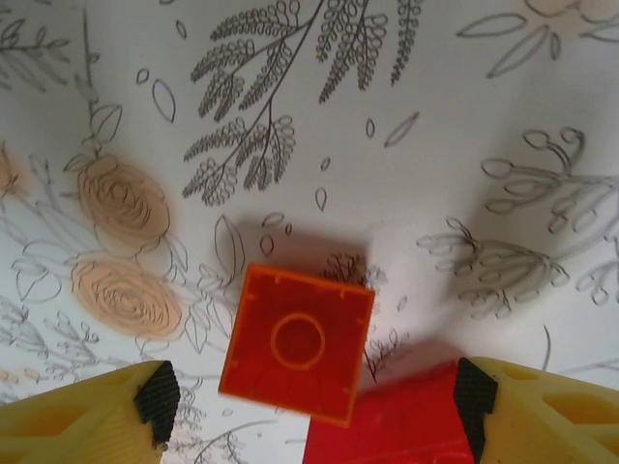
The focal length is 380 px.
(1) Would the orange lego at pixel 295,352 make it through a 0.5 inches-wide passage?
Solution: no
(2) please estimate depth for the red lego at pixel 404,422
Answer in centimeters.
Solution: 11.2 centimeters
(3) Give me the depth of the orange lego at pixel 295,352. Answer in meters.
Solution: 0.092 meters
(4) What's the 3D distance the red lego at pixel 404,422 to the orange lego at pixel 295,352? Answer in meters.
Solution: 0.047 meters
